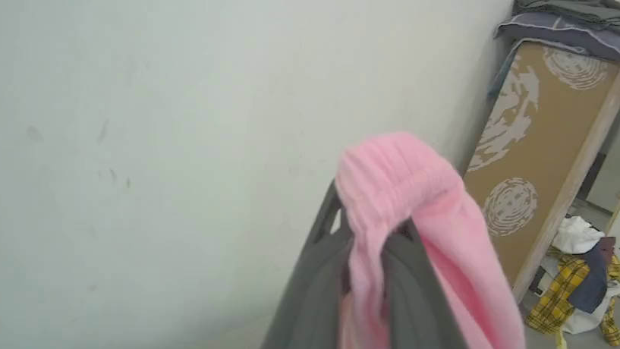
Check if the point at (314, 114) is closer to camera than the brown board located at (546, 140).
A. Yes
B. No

A. Yes

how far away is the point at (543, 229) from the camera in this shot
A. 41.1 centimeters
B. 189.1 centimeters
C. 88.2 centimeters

C. 88.2 centimeters

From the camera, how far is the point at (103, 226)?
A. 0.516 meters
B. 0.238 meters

A. 0.516 meters

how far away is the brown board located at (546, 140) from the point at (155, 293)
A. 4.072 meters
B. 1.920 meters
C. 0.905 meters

C. 0.905 meters

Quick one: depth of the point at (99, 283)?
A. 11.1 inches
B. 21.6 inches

B. 21.6 inches

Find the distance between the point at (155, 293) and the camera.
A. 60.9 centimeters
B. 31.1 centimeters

A. 60.9 centimeters

